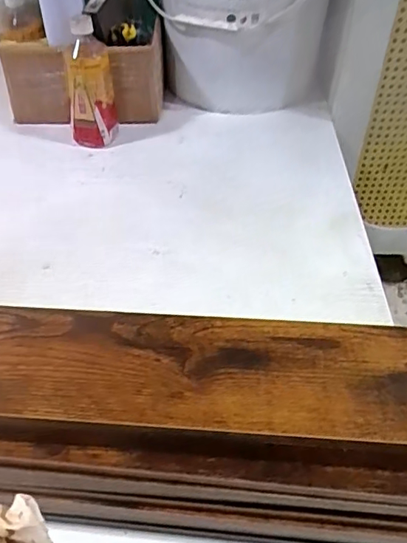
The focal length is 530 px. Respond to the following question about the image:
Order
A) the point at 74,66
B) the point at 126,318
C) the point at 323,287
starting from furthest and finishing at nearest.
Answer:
the point at 74,66
the point at 323,287
the point at 126,318

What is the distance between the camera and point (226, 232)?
70.4 cm

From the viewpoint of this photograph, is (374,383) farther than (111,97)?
No

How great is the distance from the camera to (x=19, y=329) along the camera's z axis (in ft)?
1.329

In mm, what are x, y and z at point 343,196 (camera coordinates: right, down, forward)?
(194, -102, 761)

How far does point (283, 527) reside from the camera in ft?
1.312

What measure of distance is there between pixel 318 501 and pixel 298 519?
0.033 m

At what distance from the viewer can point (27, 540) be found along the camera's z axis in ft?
0.762

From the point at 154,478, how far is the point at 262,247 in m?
0.387

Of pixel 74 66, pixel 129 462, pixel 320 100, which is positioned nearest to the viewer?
pixel 129 462

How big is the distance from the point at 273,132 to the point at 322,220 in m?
0.229

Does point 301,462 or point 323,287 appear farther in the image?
point 323,287

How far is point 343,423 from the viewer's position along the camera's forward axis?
353mm

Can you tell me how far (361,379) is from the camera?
0.379 metres

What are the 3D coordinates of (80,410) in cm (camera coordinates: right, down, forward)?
(-8.5, 9.6, 35.7)

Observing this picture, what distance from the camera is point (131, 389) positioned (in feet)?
1.208

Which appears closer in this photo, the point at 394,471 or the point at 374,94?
the point at 394,471

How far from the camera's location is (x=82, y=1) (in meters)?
0.835

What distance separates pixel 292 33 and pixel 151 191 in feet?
1.077

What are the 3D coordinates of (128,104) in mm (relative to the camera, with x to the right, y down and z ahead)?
(-127, -278, 898)

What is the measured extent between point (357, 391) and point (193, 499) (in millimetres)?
142

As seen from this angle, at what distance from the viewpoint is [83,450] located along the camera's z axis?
14.69 inches

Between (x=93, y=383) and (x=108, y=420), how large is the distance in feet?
0.102
